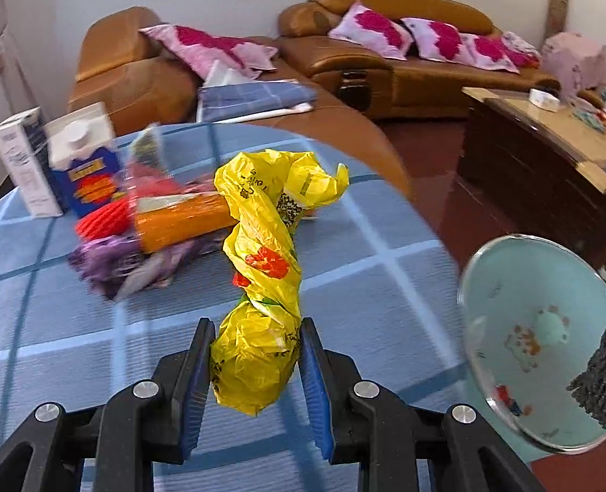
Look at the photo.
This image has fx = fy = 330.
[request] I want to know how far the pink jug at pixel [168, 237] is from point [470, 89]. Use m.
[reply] not found
